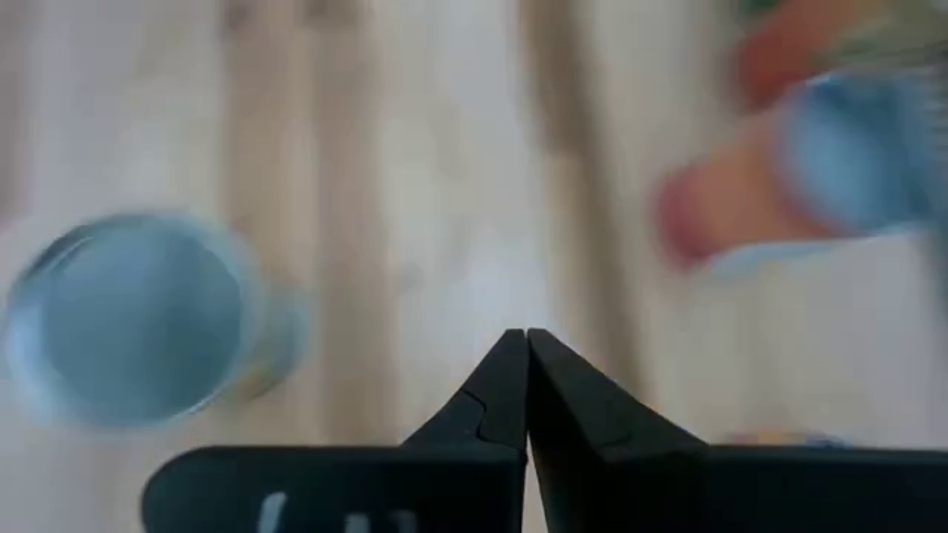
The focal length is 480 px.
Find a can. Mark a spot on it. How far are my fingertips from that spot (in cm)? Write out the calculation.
Where the fingertips would meet: pixel (526, 353), depth ≈ 10.9 cm
Can: pixel (153, 326), depth ≈ 14.3 cm
Ahead = object depth − fingertip depth = 14.3 − 10.9 = 3.4 cm
Right of the fingertips ≈ -10.8 cm
Down from the fingertips ≈ -0.2 cm
Total distance = √(ahead² + right² + down²) = √(3.4² + (-10.8)² + (-0.2)²) = 11.3 cm
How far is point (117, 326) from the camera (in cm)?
14.1
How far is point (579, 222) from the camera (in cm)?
28.8
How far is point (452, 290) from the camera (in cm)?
26.4
